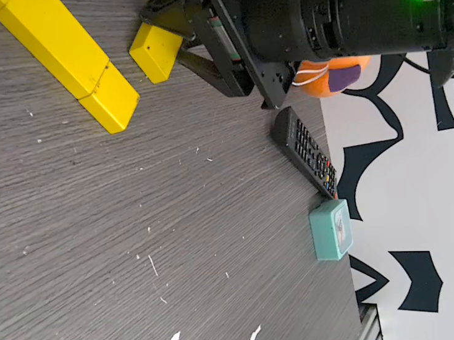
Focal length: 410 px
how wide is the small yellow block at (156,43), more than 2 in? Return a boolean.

False

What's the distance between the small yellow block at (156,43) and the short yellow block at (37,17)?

I'd say 9.6 cm.

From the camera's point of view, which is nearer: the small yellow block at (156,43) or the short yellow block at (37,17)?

It's the short yellow block.

